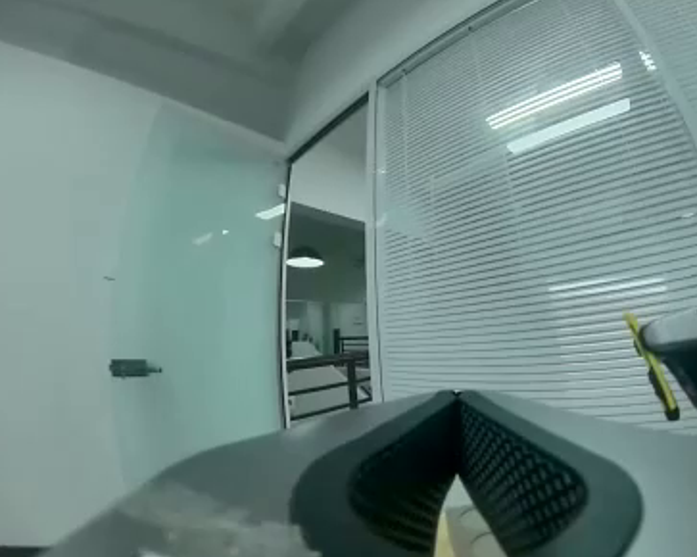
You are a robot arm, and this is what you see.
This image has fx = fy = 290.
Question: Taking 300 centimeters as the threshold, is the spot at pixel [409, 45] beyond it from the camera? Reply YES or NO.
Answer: NO

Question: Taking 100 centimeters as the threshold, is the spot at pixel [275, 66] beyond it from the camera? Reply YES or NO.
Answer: YES

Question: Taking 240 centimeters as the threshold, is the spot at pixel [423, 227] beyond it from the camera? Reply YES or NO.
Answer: NO

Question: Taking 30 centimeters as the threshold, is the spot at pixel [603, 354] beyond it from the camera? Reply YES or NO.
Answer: YES

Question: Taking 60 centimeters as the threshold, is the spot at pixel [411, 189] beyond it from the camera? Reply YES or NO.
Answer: YES

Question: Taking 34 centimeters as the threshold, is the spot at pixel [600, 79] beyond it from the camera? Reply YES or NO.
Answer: YES

